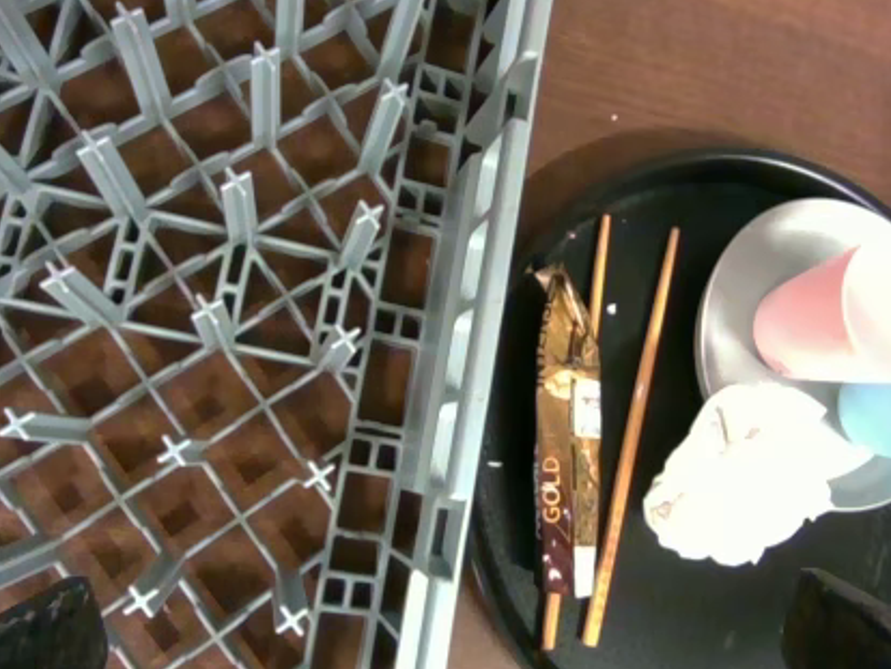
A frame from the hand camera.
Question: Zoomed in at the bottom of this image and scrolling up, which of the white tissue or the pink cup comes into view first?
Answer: The white tissue.

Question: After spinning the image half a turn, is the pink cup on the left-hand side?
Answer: Yes.

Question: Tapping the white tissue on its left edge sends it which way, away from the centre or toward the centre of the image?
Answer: Away from the centre.

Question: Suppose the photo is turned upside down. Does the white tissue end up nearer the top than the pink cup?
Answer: Yes.

